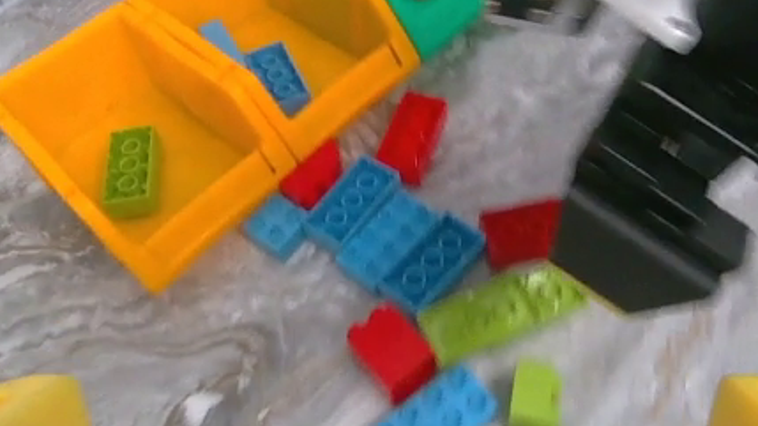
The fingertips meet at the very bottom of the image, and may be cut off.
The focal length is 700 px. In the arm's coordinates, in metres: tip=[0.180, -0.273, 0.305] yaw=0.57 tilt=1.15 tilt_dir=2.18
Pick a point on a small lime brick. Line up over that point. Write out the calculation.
Small lime brick: pixel (538, 384)
Where the gripper would land: below the image
Error right in the image ≈ 0.050 m
Error up in the image ≈ 0.104 m
Image right, in the arm's axes = (cos(yaw), sin(yaw)) = (cos(0.57), sin(0.57)) = (0.842, 0.540)
Image up, in the arm's axes = (-sin(yaw), cos(yaw)) = (-0.540, 0.842)
Move = error right × image right + error up × image up = 0.050 × (0.842, 0.540) + 0.104 × (-0.540, 0.842) = (-0.014, 0.115) m
Target = tip + move = (0.180, -0.273) + (-0.014, 0.115) = (0.166, -0.158) m
Distance to move = √((-0.014)² + 0.115²) = 0.116 m
Already lined up (within 0.02 m)? 0.116 ≥ 0.02, so no
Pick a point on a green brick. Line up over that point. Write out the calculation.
Green brick: pixel (133, 158)
Where the gripper would land: below the image
Error right in the image ≈ -0.202 m
Error up in the image ≈ 0.271 m
Image right, in the arm's axes = (cos(yaw), sin(yaw)) = (cos(0.57), sin(0.57)) = (0.842, 0.540)
Image up, in the arm's axes = (-sin(yaw), cos(yaw)) = (-0.540, 0.842)
Move = error right × image right + error up × image up = -0.202 × (0.842, 0.540) + 0.271 × (-0.540, 0.842) = (-0.316, 0.119) m
Target = tip + move = (0.180, -0.273) + (-0.316, 0.119) = (-0.136, -0.154) m
Distance to move = √((-0.316)² + 0.119²) = 0.338 m
Already lined up (within 0.02 m)? 0.338 ≥ 0.02, so no
